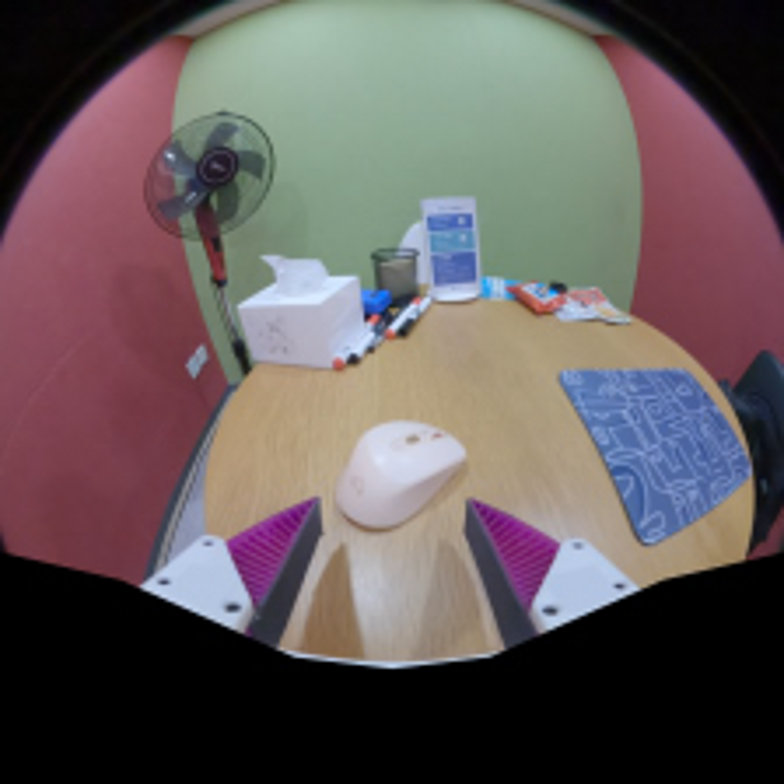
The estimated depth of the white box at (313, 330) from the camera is 37 cm.
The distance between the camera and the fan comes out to 57 cm.
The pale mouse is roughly 10 cm across.
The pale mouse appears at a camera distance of 21 cm.
